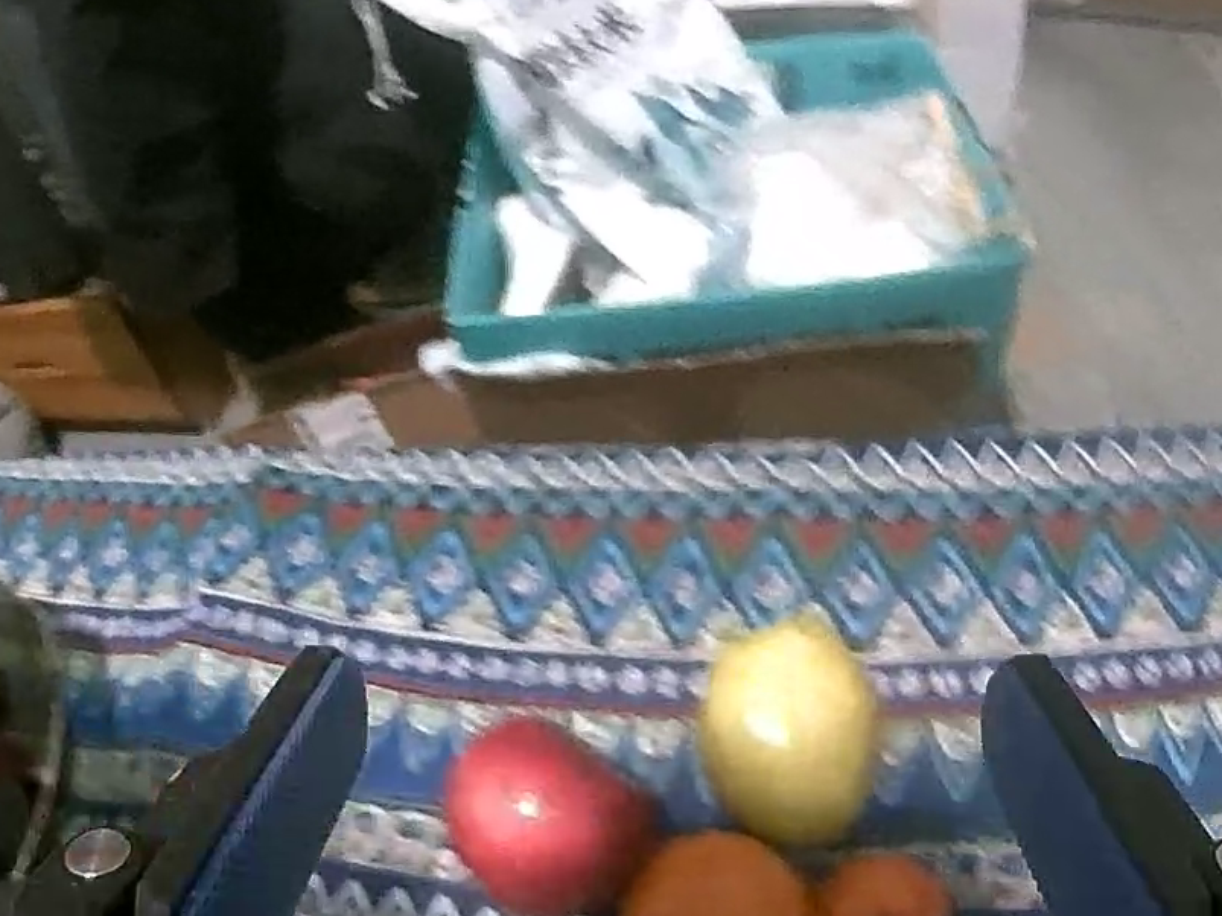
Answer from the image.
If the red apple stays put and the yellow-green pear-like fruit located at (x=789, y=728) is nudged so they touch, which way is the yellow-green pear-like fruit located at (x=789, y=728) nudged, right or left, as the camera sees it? left
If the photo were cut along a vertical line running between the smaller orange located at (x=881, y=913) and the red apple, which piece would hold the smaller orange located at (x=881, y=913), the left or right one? right
